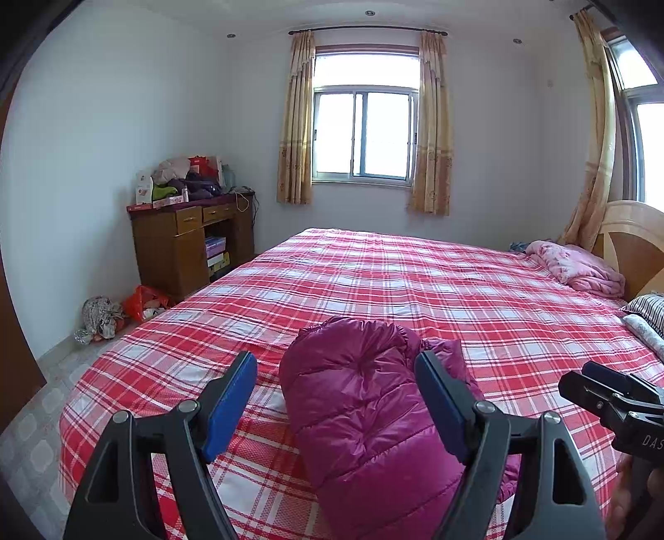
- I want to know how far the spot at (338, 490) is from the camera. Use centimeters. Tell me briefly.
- The spot at (338, 490) sits 15.7 cm from the camera.
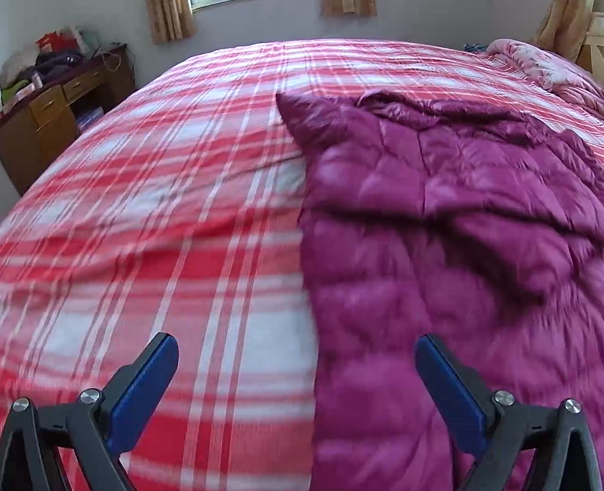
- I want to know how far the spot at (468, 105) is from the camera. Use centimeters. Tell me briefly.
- The spot at (468, 105) sits 32.3 cm from the camera.
